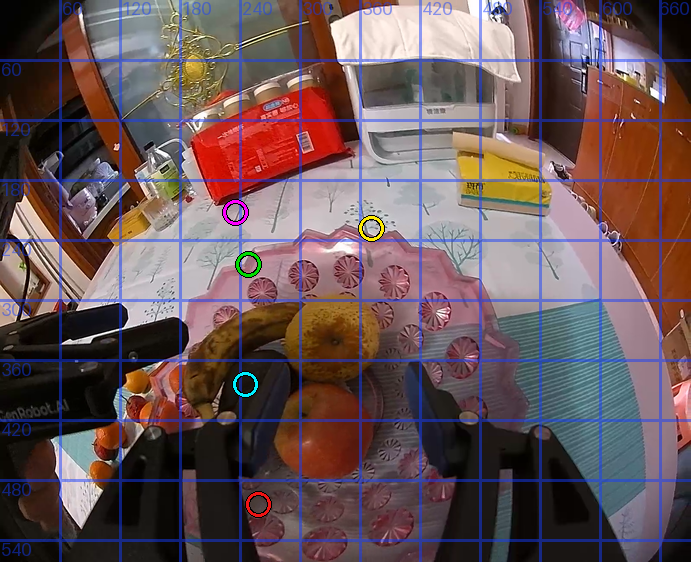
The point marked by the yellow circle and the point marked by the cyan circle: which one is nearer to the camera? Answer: the point marked by the cyan circle
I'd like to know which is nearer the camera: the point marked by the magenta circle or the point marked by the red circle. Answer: the point marked by the red circle
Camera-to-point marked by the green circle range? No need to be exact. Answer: 9 inches
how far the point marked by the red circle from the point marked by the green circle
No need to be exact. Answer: 8 inches
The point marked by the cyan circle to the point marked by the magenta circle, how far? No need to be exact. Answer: 15 inches
